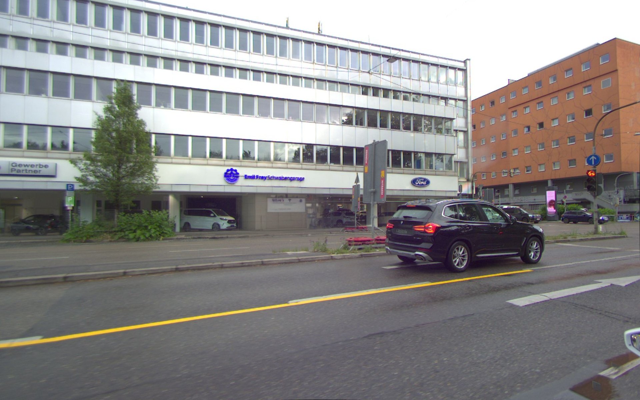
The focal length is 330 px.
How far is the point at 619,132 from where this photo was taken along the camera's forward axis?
52.7 metres

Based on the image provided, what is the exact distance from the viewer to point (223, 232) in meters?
21.9

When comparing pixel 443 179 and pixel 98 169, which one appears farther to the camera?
pixel 443 179

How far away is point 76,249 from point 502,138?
78687 mm

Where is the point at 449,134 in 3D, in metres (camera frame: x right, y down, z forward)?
(12.80, -6.55, 32.99)

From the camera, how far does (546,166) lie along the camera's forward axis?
2477 inches

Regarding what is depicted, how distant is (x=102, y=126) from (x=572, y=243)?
82.0ft

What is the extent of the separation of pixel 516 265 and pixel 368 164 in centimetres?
539

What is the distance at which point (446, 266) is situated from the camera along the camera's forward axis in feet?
24.1

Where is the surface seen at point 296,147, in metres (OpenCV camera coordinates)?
(-2.41, -4.80, 29.97)

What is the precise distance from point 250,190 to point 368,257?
1847 cm

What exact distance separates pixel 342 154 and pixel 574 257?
28.1 meters

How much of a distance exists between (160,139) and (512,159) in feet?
227

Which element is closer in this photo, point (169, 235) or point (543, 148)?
point (169, 235)

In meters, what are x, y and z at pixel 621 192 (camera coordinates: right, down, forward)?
(49.27, -1.58, 54.16)

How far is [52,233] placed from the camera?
22568 millimetres

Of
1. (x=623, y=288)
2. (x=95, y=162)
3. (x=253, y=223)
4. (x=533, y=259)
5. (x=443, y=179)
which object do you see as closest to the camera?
(x=623, y=288)

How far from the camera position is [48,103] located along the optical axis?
71.4 feet

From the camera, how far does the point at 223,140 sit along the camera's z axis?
25753 millimetres

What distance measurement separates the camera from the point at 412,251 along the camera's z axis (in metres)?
7.26

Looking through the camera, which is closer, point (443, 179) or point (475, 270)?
point (475, 270)

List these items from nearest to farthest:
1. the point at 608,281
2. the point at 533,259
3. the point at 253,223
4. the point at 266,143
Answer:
the point at 608,281 → the point at 533,259 → the point at 253,223 → the point at 266,143

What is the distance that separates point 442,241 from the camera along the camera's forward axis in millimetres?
7313
